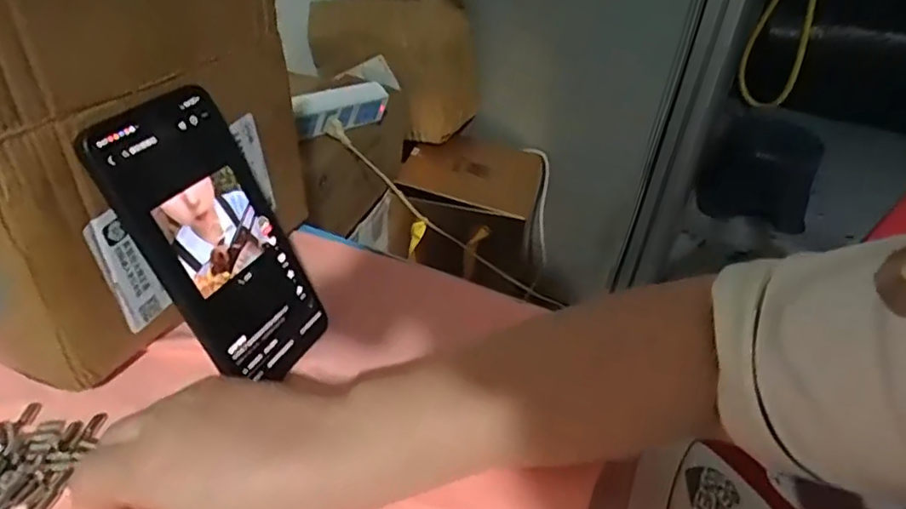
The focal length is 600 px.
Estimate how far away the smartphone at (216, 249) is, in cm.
32.6
